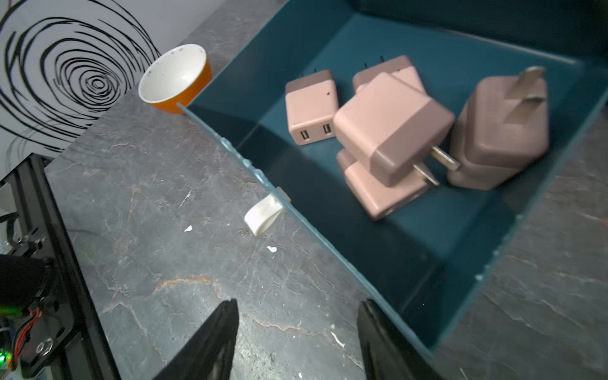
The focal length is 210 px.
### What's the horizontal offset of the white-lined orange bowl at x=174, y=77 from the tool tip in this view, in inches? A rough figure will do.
Lining my fingers up with the white-lined orange bowl at x=174, y=77 takes a sideways move of 8 inches left.

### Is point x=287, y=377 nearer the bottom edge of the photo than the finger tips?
Yes.

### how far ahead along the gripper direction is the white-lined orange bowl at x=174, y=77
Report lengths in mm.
Along the gripper's pointing direction, the white-lined orange bowl at x=174, y=77 lies ahead of the fingertips by 340 millimetres.

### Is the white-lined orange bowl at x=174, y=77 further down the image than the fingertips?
No.

